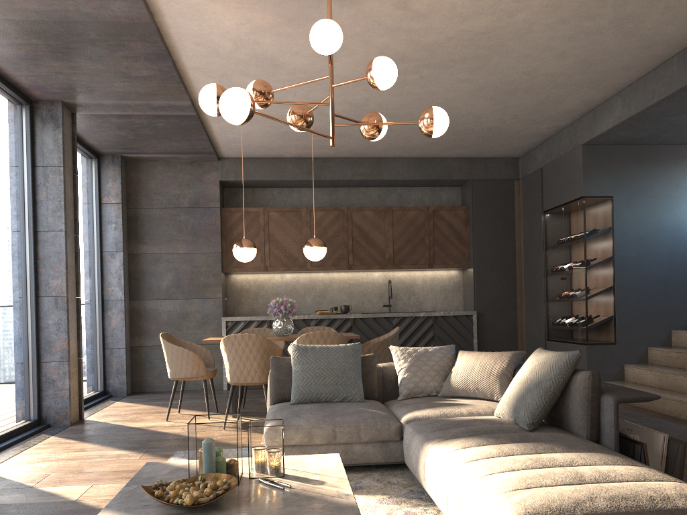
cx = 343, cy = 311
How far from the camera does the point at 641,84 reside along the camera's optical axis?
5.34 metres

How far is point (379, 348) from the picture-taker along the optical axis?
572cm

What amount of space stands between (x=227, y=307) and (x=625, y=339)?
506cm

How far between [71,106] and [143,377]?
350cm

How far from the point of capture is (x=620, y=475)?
2.23 m

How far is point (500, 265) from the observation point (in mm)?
8119

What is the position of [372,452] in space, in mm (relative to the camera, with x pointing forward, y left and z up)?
(3620, -174, -859)

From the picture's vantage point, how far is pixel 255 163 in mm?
7833

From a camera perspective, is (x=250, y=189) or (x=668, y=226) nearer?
(x=668, y=226)

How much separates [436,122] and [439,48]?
1385 millimetres

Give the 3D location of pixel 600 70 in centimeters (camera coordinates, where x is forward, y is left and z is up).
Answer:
(518, -224, 211)

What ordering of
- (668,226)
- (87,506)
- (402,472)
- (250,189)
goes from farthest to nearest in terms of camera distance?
(250,189), (668,226), (402,472), (87,506)

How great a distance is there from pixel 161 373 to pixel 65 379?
2288mm

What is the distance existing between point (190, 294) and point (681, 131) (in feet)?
19.5

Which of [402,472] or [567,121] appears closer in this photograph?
[402,472]

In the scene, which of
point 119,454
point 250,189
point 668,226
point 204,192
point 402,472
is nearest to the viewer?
point 402,472

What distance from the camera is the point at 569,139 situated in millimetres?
6717

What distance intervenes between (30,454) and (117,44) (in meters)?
3.10

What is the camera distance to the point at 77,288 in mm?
5791

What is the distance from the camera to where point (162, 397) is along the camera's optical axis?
7.17 meters

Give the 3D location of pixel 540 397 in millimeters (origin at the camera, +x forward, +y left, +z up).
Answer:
(3074, -1022, -447)

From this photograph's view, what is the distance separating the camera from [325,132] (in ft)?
22.3

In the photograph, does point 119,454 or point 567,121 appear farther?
point 567,121
